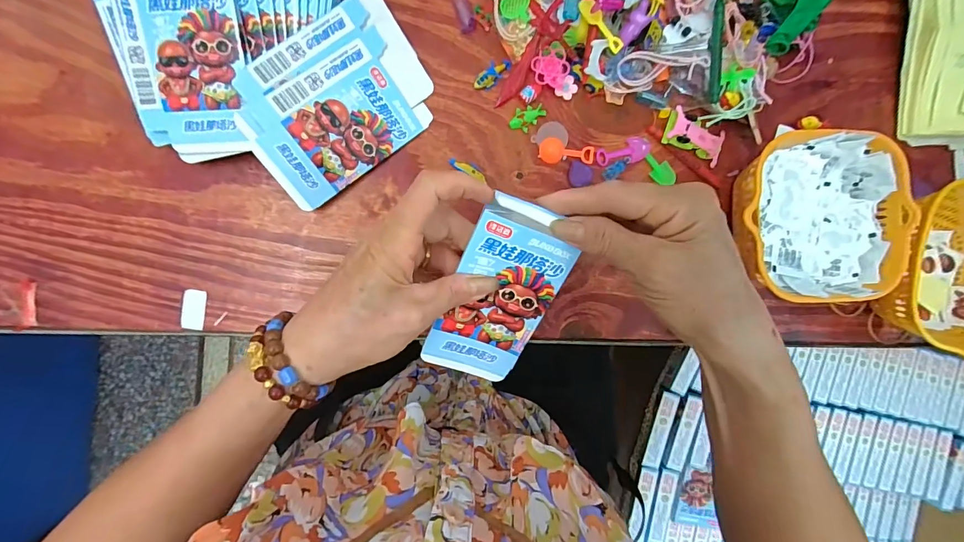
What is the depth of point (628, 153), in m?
0.367
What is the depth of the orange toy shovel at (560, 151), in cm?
37.4
